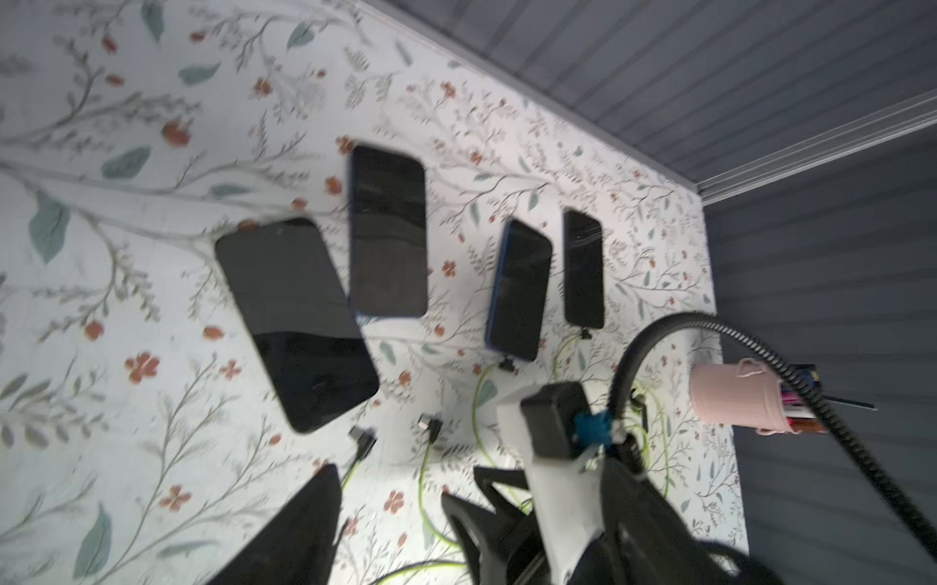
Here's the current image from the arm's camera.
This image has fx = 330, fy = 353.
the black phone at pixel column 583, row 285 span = 14.6 cm
